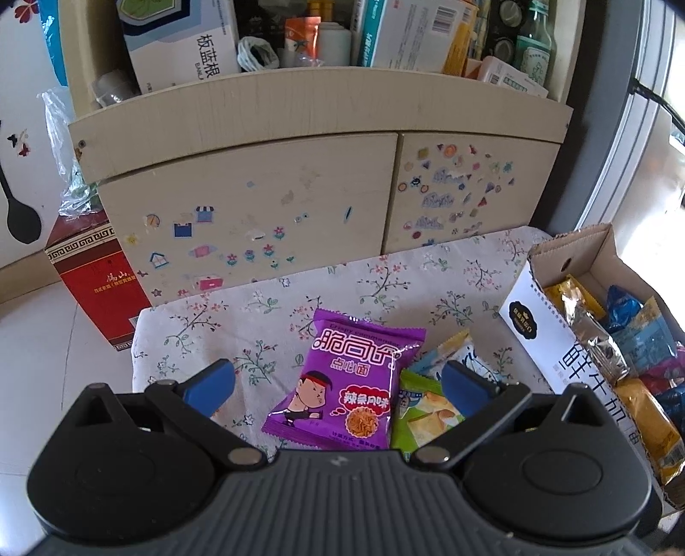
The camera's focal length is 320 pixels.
From where the picture was taken, the purple snack packet seen at (349, 385) is about 8.4 inches away.
The distance from the camera to the red box seen at (99, 282) is 16.9 inches.
The green cracker packet seen at (422, 417) lies at roughly 8.2 inches from the camera.
